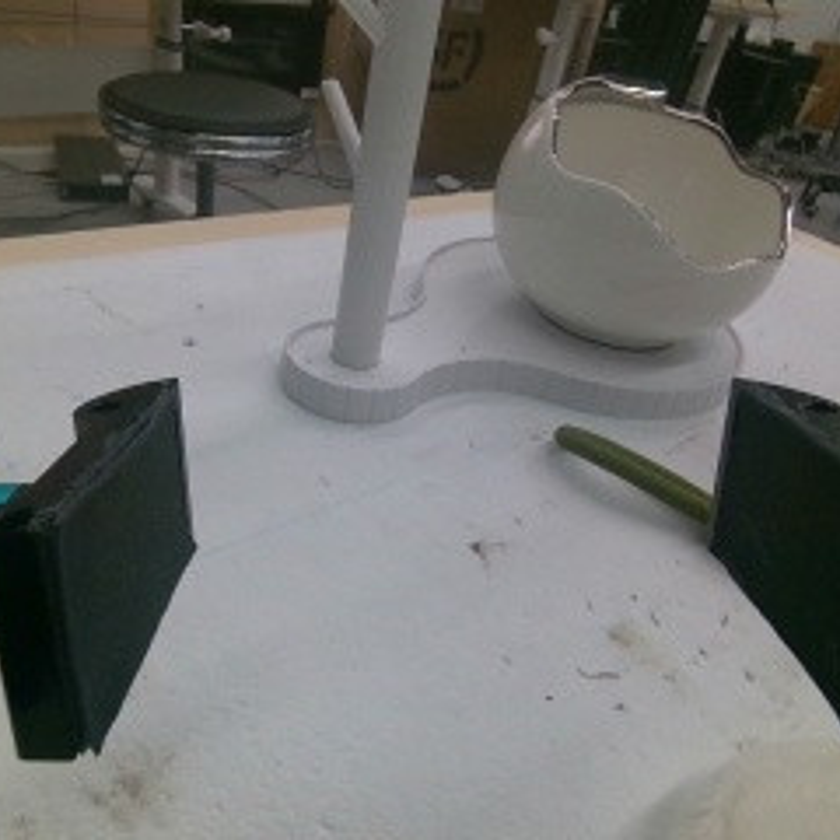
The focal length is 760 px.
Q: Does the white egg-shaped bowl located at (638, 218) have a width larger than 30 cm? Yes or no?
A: no
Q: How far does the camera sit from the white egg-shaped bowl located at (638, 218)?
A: 29.9 cm
